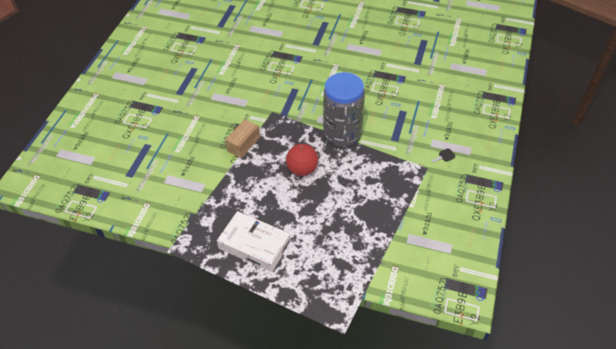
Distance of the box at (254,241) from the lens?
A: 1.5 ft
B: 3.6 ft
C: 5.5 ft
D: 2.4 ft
B
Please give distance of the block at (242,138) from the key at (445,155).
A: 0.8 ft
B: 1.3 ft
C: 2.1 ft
B
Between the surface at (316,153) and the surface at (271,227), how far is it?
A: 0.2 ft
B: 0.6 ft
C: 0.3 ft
B
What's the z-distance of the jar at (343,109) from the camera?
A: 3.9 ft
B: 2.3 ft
A
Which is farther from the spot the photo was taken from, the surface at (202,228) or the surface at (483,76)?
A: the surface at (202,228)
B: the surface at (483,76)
B
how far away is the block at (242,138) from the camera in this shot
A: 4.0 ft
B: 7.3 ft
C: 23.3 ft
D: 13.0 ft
A
